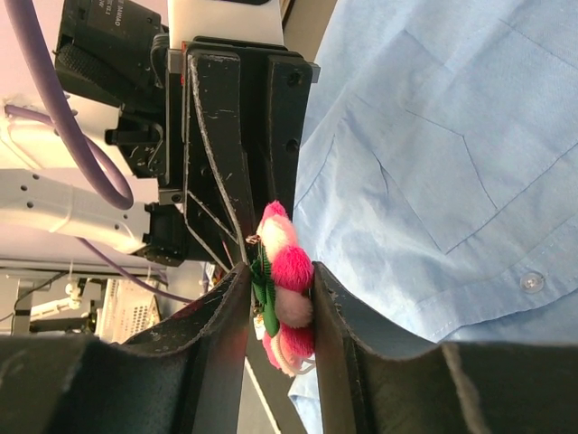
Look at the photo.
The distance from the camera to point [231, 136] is 6.6 inches.
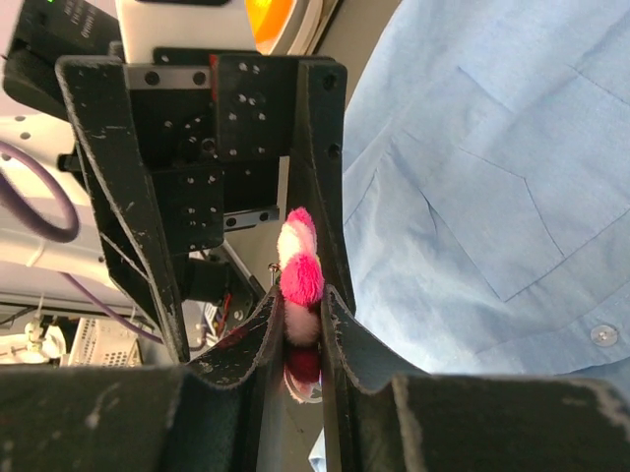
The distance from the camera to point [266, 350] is 3.4 inches.
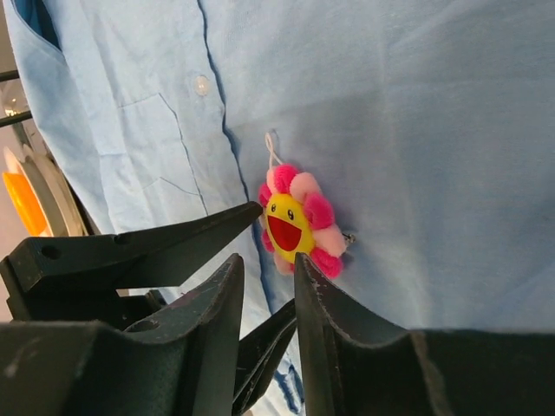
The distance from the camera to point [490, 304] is 5.3 inches.
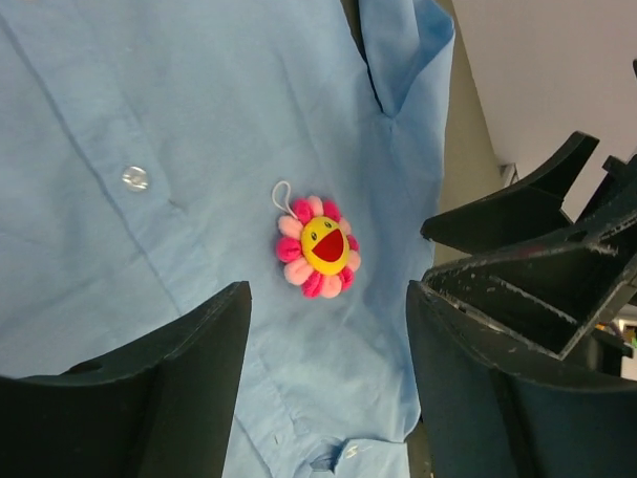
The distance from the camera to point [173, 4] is 8.2 inches.
